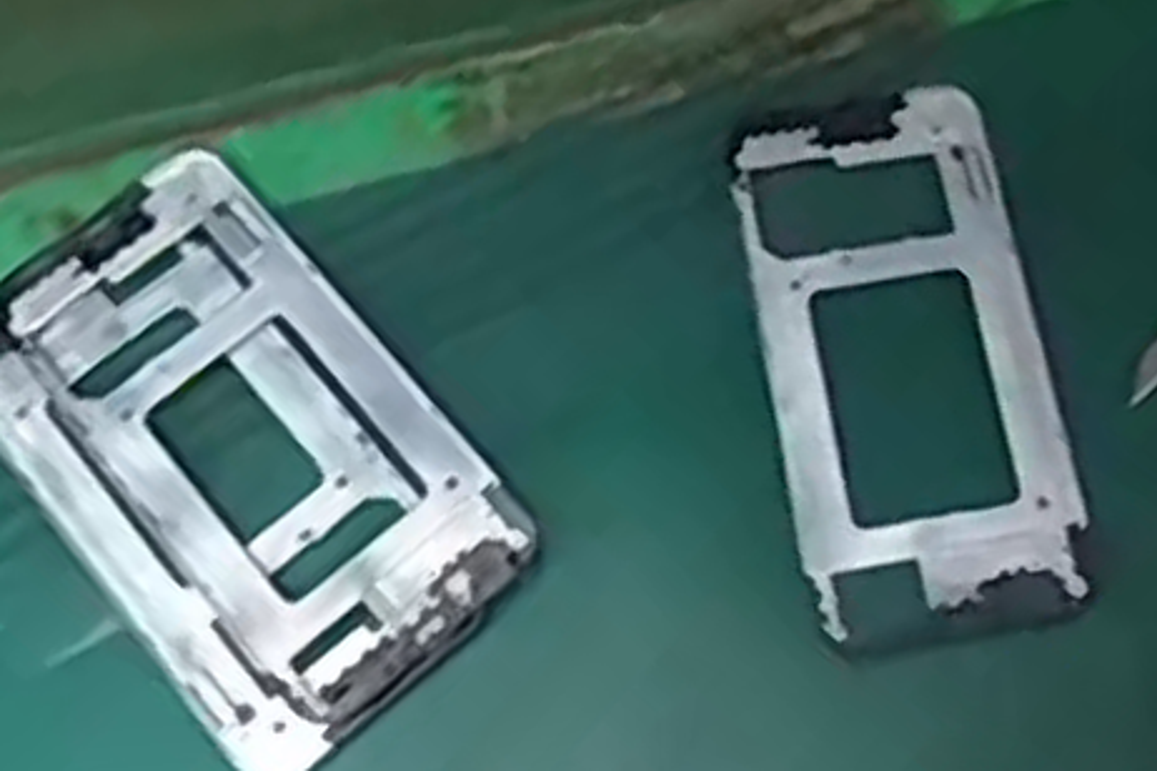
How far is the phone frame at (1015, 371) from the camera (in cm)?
43.7
